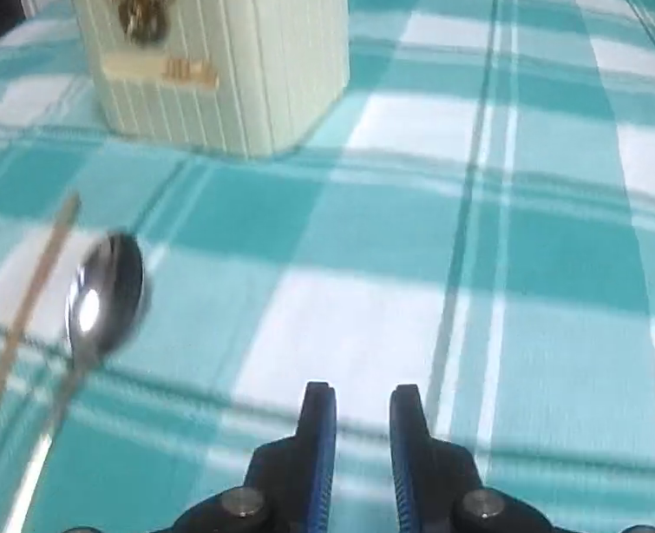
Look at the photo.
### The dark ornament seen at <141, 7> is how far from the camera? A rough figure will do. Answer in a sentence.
The distance between the camera and the dark ornament seen at <141, 7> comes out to 26 cm.

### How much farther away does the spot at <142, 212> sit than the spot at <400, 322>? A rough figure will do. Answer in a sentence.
The front-to-back separation from the spot at <400, 322> back to the spot at <142, 212> is 6 cm.

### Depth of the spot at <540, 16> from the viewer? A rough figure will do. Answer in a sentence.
Looking through the camera, the spot at <540, 16> is about 47 cm away.

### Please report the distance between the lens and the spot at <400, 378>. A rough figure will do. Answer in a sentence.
The spot at <400, 378> lies at roughly 21 cm from the camera.

